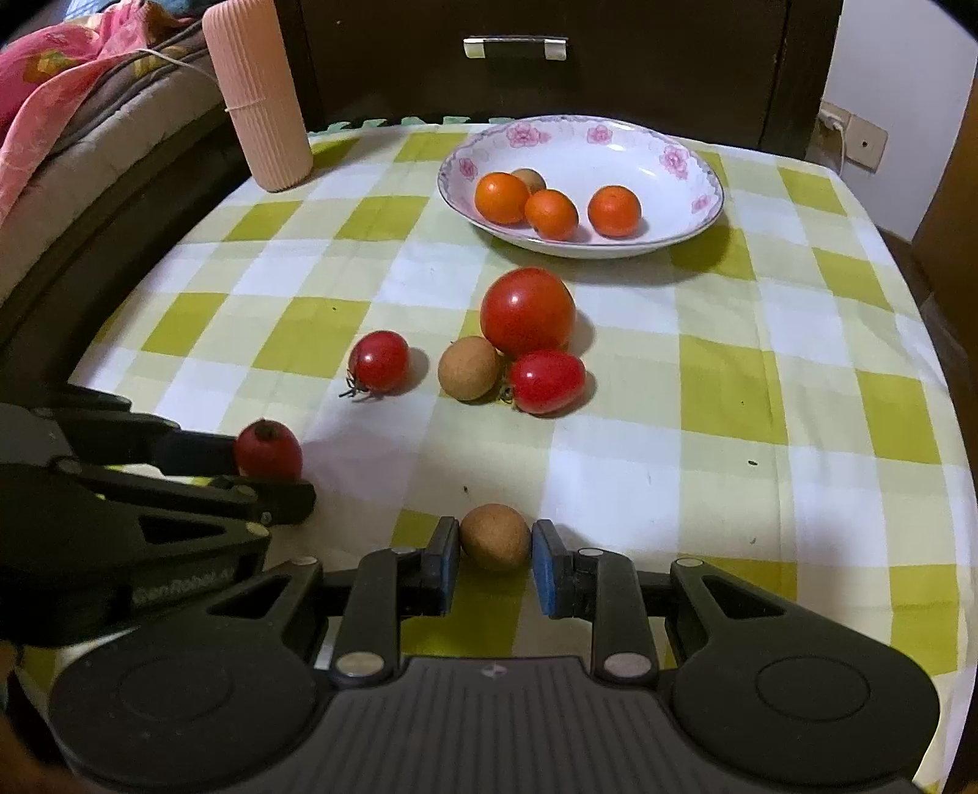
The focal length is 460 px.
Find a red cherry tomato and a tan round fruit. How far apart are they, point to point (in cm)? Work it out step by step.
Red cherry tomato: at (527, 307), depth ≈ 19.4 cm
Tan round fruit: at (494, 533), depth ≈ 13.9 cm
Difference across the image ≈ 8.6 cm
Depth difference = 19.4 − 13.9 = 5.5 cm
Total distance = √(difference across the image² + depth difference²) = √(8.6² + 5.5²) = 10.2 cm
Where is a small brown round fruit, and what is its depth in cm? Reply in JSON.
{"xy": [535, 180], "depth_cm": 26.1}
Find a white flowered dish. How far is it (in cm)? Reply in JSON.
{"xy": [582, 156], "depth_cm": 30.4}
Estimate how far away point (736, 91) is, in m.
0.275
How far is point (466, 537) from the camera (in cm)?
14.2
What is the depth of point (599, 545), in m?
0.171
